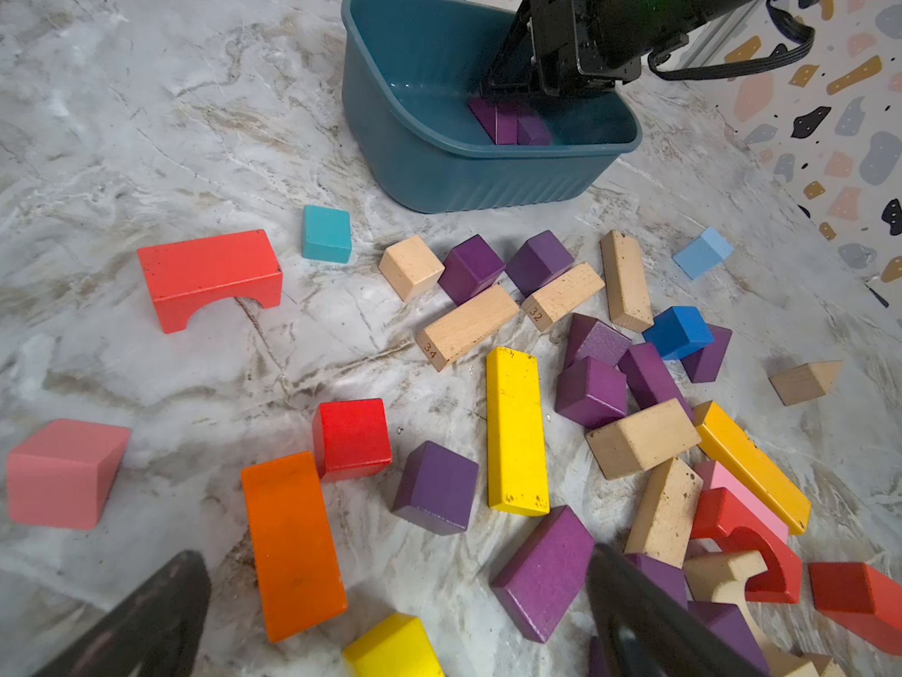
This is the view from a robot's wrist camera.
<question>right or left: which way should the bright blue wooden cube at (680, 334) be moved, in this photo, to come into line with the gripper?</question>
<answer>Left</answer>
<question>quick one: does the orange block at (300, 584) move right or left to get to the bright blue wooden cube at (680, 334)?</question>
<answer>Right</answer>
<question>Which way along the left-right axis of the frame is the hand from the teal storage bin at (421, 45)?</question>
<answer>Left</answer>
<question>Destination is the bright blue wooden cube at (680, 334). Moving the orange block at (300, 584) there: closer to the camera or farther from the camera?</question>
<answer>Farther</answer>
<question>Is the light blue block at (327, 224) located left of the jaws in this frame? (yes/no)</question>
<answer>Yes</answer>
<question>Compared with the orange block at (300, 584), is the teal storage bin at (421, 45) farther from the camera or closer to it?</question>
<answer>Farther</answer>
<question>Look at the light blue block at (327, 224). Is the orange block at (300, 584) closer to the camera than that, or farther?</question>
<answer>Closer</answer>
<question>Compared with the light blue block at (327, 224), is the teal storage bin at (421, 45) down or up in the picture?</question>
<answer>Up</answer>
